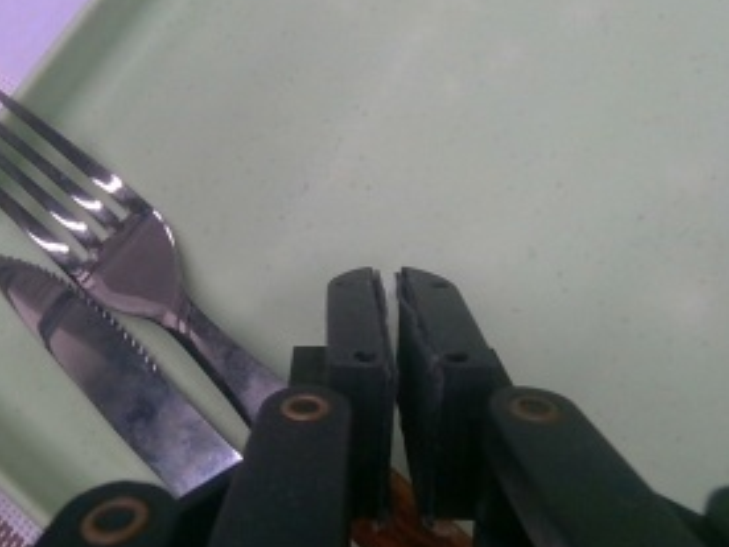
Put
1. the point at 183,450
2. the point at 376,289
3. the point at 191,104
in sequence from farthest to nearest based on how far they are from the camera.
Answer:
the point at 191,104 > the point at 183,450 > the point at 376,289

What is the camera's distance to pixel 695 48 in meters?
0.129

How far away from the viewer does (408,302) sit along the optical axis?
0.092m

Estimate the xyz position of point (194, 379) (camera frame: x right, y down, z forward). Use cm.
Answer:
(-3.7, 2.3, 12.0)

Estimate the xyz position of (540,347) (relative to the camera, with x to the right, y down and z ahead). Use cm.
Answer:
(3.5, 1.5, 11.6)

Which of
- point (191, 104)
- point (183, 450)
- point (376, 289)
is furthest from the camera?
point (191, 104)

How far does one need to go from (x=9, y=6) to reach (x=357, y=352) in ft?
0.491

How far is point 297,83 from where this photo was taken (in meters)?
0.135

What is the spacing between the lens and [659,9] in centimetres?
13.2

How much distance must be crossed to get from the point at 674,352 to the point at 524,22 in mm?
79

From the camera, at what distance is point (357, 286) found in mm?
94

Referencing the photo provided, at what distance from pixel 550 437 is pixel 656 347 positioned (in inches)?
2.45

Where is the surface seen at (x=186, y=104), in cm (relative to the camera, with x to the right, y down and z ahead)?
(-4.3, -4.1, 13.6)

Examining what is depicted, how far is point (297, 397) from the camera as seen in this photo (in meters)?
0.070

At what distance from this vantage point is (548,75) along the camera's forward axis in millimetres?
131

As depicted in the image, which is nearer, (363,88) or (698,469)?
(698,469)

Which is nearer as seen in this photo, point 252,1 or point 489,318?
point 489,318

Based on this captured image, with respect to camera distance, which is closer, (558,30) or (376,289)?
(376,289)

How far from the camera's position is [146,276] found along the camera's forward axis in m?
0.125

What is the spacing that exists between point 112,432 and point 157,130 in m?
0.070

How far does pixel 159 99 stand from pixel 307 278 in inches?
2.32

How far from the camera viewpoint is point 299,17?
0.140m

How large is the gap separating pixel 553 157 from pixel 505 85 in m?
0.020
